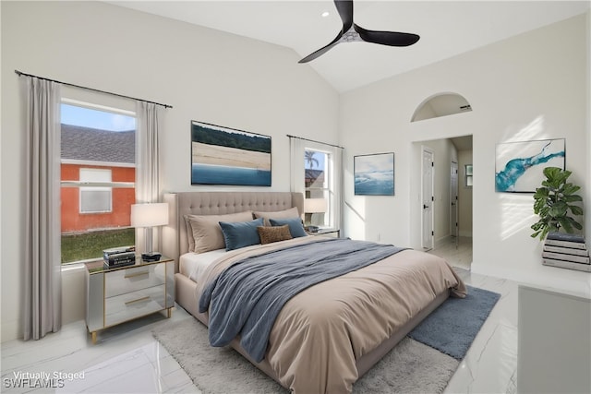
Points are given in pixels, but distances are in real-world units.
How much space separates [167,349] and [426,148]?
568 centimetres

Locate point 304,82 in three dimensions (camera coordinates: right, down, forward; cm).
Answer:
(16, -215, 511)

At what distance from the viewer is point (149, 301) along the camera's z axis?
2.63 m

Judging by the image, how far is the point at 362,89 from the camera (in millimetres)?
5582

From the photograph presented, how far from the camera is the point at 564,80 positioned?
3.55 meters

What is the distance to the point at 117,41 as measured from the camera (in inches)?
115

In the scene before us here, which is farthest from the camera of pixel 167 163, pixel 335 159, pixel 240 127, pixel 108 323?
pixel 335 159

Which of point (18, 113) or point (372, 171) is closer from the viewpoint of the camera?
point (18, 113)

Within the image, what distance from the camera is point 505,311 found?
113 inches

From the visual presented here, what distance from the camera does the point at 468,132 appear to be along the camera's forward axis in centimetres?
430

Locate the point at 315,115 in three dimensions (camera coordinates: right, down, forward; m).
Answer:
(0.39, -1.60, 5.36)

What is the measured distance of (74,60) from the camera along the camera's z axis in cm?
267

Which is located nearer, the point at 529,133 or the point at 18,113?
the point at 18,113

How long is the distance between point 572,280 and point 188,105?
543cm

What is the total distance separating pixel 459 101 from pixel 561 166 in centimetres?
278

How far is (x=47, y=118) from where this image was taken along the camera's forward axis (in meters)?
2.46

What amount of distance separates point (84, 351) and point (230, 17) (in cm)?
391

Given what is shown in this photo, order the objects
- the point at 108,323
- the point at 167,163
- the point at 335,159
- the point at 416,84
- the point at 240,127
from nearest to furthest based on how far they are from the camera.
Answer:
the point at 108,323 → the point at 167,163 → the point at 240,127 → the point at 416,84 → the point at 335,159

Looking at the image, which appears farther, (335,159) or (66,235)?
(335,159)

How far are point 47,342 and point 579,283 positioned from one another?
5825 mm

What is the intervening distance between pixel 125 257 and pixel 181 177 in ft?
4.12

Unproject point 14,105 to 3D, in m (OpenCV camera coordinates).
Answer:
(-2.44, -0.79, 2.36)

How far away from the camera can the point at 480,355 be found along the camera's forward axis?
2.12 meters
